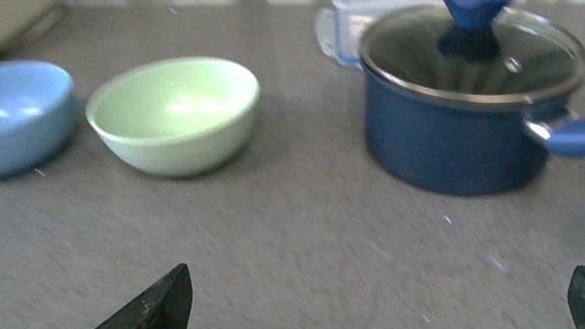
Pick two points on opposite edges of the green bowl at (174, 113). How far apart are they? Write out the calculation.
Real size ≈ 14.3 cm
Edge pixels: (87, 117), (256, 117)
Apparent size = 256 − 87 = 169 px
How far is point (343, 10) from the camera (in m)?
0.531
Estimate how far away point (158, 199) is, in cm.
41.3
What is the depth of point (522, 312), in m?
0.290
